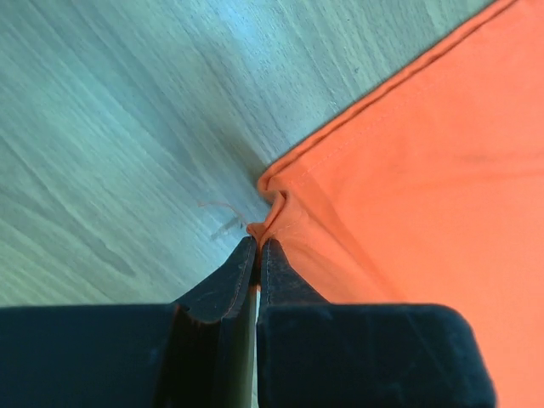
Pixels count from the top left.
[INFO] sensor-to-pixel (x=141, y=129) distance: 0.177 metres.
[INFO] nearer the camera, pixel (x=244, y=41) or pixel (x=430, y=381): Pixel (x=430, y=381).
[INFO] pixel (x=20, y=143) depth estimate: 0.169 metres.
[INFO] pixel (x=244, y=264) z distance from camera: 0.107 metres.
[INFO] pixel (x=461, y=213) range from camera: 0.232 metres.
[INFO] real distance pixel (x=461, y=213) to pixel (x=20, y=143): 0.272 metres.
[INFO] Euclidean distance pixel (x=141, y=129) to pixel (x=244, y=41): 0.071 metres.
[INFO] pixel (x=450, y=154) z-depth: 0.211 metres.
